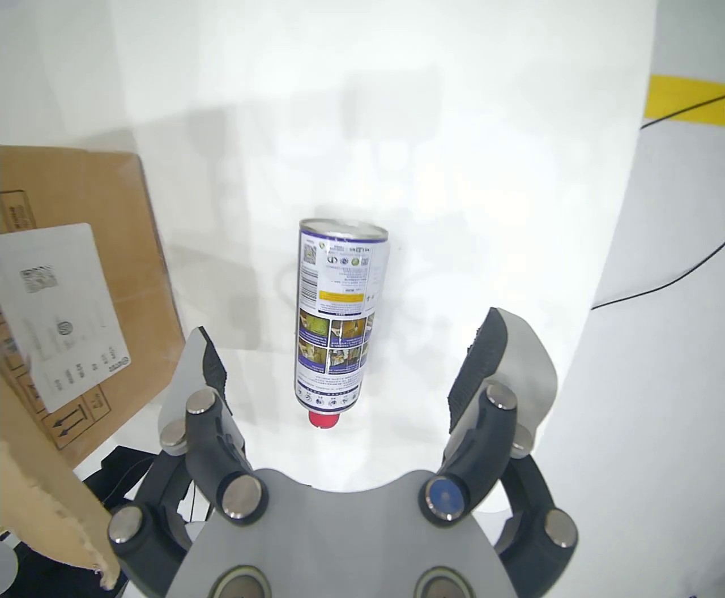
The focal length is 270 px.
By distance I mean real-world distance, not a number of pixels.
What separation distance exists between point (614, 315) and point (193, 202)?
3.239 ft

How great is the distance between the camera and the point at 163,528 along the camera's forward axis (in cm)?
6.4

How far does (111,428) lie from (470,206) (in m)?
0.367

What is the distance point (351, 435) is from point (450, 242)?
0.833 ft

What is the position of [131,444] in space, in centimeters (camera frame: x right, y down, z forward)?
(-38.0, 25.1, 42.9)

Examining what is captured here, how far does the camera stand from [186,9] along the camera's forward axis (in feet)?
0.633

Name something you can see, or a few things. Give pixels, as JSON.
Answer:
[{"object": "black cable", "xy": [661, 287]}]

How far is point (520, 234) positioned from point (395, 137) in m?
0.123

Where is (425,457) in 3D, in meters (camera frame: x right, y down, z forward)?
(0.076, 0.197, 0.324)

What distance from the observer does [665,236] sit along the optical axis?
640mm

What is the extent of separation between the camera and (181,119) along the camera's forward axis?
22.6cm

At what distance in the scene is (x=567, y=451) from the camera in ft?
2.999

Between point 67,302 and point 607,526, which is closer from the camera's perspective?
point 67,302

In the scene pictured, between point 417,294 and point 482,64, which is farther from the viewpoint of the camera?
point 417,294

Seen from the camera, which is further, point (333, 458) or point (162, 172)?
point (333, 458)

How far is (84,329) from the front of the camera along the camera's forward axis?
0.215 m

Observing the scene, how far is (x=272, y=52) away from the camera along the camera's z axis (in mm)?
197

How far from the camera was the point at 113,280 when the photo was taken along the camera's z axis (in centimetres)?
23.6
